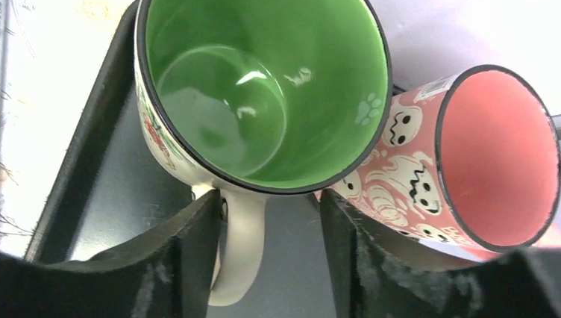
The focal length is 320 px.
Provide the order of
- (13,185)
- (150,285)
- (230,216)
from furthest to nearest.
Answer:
(13,185) → (230,216) → (150,285)

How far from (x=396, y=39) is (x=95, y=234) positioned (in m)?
0.21

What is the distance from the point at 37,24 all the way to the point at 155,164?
0.10m

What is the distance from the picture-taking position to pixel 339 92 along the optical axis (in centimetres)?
15.8

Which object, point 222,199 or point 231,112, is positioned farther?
point 231,112

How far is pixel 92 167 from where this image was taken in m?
0.18

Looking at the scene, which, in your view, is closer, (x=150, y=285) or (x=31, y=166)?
(x=150, y=285)

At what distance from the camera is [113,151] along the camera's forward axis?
19.1 centimetres

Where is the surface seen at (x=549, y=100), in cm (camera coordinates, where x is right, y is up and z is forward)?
(18.0, 3.9, 21.8)

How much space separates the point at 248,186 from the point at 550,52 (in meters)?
0.19

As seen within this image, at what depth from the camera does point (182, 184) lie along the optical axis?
0.670 feet

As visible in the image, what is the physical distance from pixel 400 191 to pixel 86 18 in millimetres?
206

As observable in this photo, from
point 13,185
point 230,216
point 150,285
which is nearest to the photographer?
point 150,285

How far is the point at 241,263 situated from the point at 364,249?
62 millimetres

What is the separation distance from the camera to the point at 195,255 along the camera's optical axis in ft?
0.32

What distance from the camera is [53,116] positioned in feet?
0.59

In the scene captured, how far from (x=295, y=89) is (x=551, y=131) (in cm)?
13.2

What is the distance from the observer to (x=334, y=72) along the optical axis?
159mm

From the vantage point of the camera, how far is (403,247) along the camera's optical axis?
0.262ft

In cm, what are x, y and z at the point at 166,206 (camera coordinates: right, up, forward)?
(-7.1, -3.0, 20.0)

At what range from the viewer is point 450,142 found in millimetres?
193

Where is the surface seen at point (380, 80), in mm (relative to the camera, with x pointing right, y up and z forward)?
(42, 33, 137)

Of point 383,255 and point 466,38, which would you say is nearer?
point 383,255
